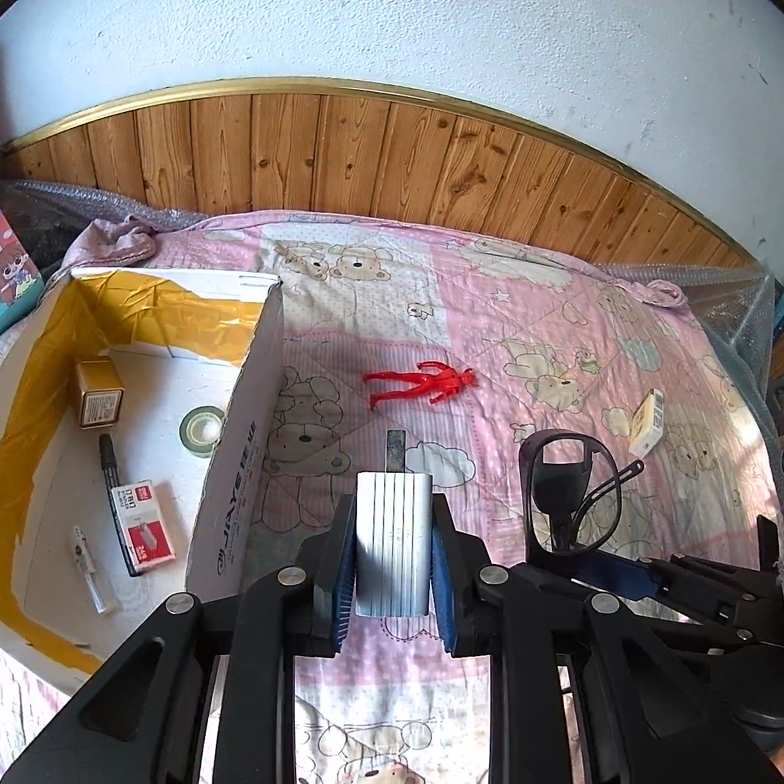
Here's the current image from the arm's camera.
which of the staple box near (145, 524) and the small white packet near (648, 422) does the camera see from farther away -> Probably the small white packet.
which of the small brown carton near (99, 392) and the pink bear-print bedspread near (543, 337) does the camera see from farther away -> Probably the pink bear-print bedspread.
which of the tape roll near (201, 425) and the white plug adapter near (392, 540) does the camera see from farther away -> Probably the tape roll.
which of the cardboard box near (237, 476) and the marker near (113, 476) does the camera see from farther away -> Probably the marker.
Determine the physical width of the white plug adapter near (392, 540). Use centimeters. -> Best guess: 2.2 cm.
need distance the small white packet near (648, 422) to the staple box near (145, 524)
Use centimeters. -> It comes to 52.4 cm.
